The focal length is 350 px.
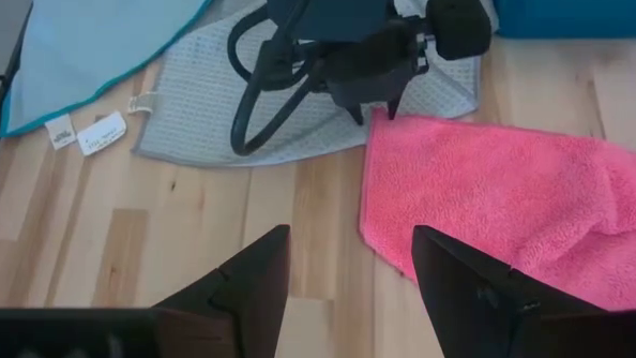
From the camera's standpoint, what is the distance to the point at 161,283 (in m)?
0.318

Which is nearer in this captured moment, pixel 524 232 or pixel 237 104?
pixel 524 232

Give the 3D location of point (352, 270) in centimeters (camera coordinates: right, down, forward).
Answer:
(3.1, 8.3, 31.5)

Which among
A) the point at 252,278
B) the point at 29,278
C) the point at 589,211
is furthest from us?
the point at 29,278

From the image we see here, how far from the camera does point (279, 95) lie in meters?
0.366

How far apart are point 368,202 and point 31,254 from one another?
0.325 metres

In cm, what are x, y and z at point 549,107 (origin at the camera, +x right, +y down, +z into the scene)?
(23.9, -7.3, 35.5)

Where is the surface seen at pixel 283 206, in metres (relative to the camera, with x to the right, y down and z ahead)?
(-0.033, 0.026, 0.335)

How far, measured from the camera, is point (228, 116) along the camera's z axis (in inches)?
14.25

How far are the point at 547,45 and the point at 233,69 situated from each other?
342mm

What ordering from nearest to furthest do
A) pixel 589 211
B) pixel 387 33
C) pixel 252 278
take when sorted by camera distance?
pixel 252 278
pixel 387 33
pixel 589 211

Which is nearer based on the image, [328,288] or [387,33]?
[387,33]

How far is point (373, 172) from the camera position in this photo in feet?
1.100

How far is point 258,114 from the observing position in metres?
0.361

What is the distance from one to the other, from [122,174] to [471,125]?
0.355 metres

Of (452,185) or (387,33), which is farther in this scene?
(452,185)

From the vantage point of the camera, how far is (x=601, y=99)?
0.356 m

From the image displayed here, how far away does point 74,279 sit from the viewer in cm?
32.2

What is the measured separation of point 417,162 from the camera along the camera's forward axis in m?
0.337

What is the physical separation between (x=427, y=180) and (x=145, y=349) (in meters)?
0.321

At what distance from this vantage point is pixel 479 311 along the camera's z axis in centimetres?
7.0

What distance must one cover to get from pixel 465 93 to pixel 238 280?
0.344 m

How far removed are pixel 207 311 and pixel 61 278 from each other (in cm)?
35.2
